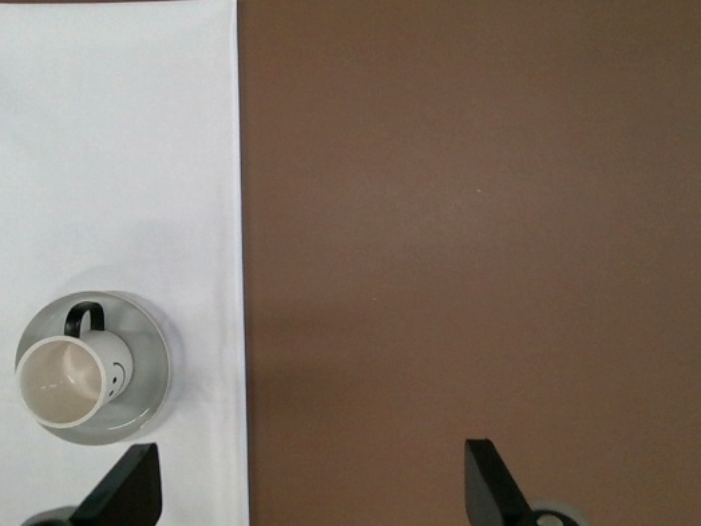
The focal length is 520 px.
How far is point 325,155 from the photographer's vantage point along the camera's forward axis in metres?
0.615

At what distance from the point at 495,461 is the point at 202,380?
0.542 meters

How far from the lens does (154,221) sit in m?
0.617

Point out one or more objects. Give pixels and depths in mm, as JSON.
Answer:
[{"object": "mug", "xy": [60, 379], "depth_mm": 608}, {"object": "plate", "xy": [142, 387], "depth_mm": 617}]

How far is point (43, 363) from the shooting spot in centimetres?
56.6

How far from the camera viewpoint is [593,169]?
61.4cm

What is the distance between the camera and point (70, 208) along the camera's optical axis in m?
0.617

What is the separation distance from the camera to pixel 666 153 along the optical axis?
613mm

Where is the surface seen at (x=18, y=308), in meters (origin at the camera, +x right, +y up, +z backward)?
(-0.404, -0.055, -0.621)

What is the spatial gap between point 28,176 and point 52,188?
3.3cm

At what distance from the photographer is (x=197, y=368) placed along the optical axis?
24.46 inches

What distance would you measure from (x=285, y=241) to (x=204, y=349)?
0.163 m

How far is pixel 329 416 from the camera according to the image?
2.042 feet

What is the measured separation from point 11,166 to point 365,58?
17.55 inches

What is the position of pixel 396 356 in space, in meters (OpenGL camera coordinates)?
(0.055, -0.112, -0.620)
